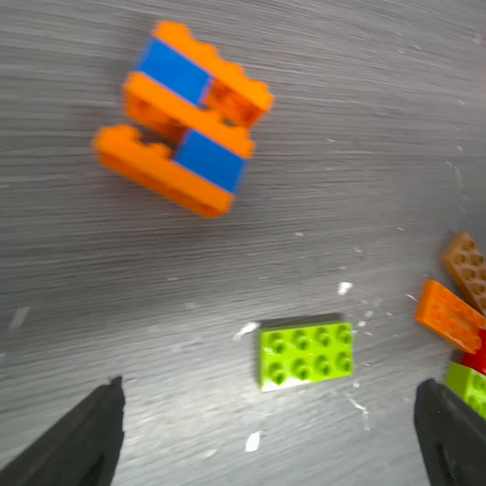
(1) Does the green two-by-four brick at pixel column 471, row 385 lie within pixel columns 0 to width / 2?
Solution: no
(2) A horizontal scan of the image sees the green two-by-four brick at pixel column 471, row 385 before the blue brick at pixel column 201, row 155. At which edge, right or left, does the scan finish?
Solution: left
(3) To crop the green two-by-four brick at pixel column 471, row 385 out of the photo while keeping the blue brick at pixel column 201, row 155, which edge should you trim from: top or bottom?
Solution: bottom
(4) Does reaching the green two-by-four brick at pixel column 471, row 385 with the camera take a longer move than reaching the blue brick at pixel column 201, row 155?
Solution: yes
